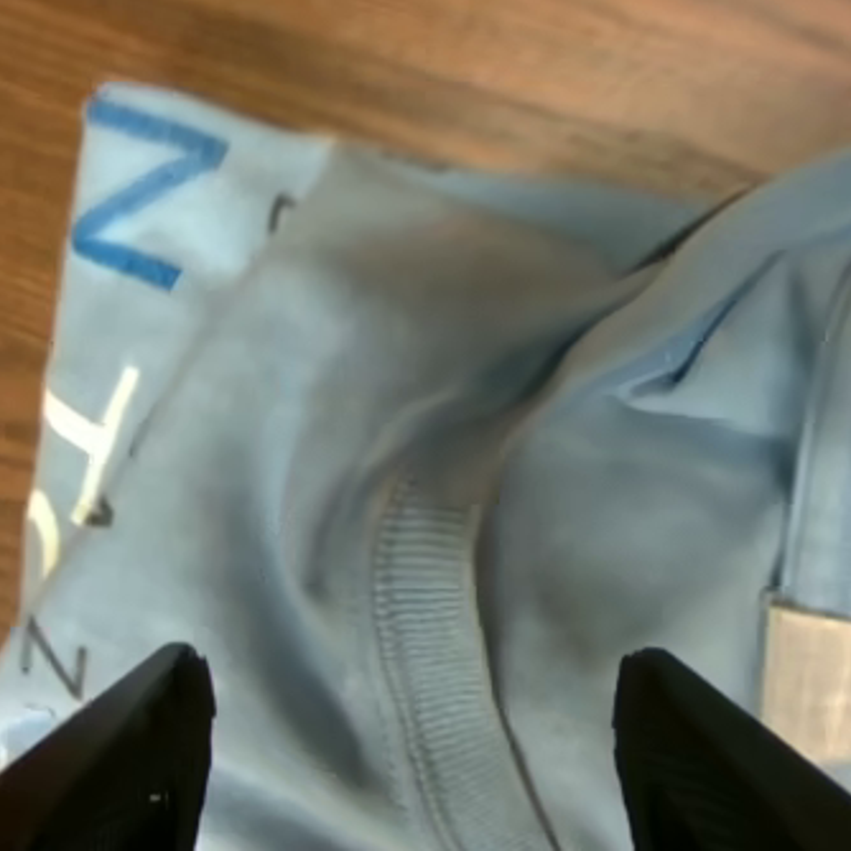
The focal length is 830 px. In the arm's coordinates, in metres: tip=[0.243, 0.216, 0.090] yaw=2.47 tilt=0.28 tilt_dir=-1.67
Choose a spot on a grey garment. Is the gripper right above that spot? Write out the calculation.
Grey garment: at (505, 439)
Spot straight below the gripper: (467, 496)
Offset right in the image ≈ 0.007 m
Offset up in the image ≈ 0.011 m
Image right, in the arm's axes = (cos(yaw), sin(yaw)) = (cos(2.47), sin(2.47)) = (-0.783, 0.622)
Image up, in the arm's axes = (-sin(yaw), cos(yaw)) = (-0.622, -0.783)
Move = offset right · image right + offset up · image up = 0.007 · (-0.783, 0.622) + 0.011 · (-0.622, -0.783) = (-0.012, -0.004) m
Goal = tip + move = (0.243, 0.216) + (-0.012, -0.004) = (0.231, 0.212) m
Length of the move = √((-0.012)² + (-0.004)²) = 0.013 m
Lined up (within 0.02 m)? 0.013 < 0.02, so yes
